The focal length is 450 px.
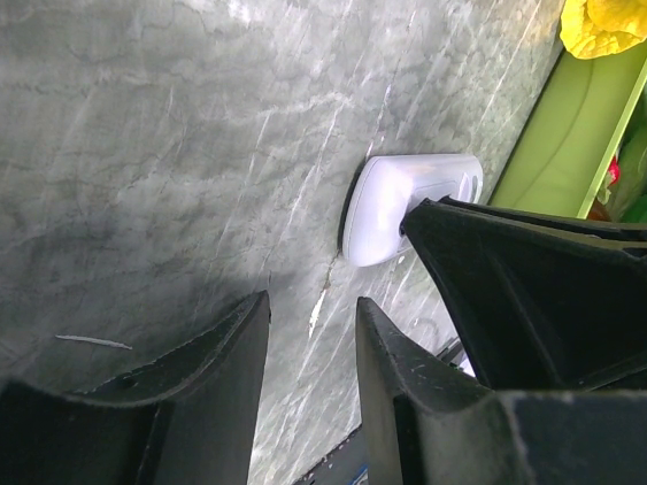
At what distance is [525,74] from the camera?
0.36 meters

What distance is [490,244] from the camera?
0.15m

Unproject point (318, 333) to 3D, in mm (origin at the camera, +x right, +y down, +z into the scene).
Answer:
(-2, 41, 204)

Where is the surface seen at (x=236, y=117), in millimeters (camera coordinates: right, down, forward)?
(-22, -31, 112)

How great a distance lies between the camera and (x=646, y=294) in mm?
116

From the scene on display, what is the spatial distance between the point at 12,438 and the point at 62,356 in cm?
6.9

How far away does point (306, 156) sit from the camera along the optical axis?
0.472 ft

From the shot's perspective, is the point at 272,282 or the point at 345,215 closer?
the point at 272,282

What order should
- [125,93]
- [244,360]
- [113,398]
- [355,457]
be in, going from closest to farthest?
[113,398], [125,93], [244,360], [355,457]

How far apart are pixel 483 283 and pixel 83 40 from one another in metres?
0.13

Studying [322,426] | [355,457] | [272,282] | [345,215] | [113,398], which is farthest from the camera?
[355,457]

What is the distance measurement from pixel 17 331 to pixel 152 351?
0.121 ft

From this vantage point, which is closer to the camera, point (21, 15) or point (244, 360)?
point (21, 15)

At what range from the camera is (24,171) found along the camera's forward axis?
0.08m

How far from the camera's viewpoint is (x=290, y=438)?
0.22 metres

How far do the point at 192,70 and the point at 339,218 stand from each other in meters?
0.09

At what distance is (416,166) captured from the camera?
0.19 metres

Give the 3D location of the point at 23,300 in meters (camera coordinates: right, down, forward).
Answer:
(-0.056, 0.011, 0.084)

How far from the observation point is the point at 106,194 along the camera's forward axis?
90 mm

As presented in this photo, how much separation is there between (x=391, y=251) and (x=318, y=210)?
0.04m

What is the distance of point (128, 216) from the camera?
0.317ft

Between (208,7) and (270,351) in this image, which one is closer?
(208,7)
